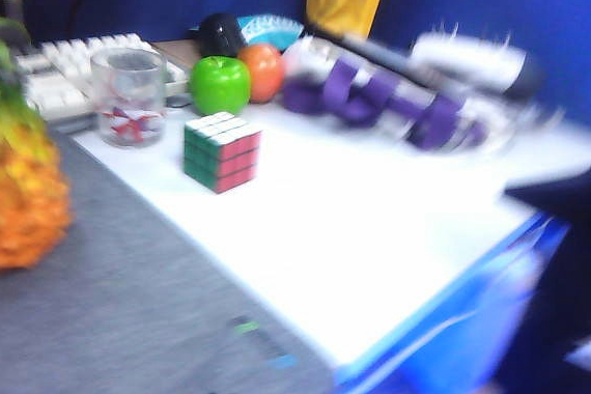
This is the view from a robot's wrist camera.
Estimate the camera's range to the cube. Measure in metres. Round it. Number only.
0.44
Let's figure out how wide the cube is. Measure in metres. Round it. Number only.
0.07
How far back from the lens is the apple at (219,78) (metres)? Round it. Number only.
0.58
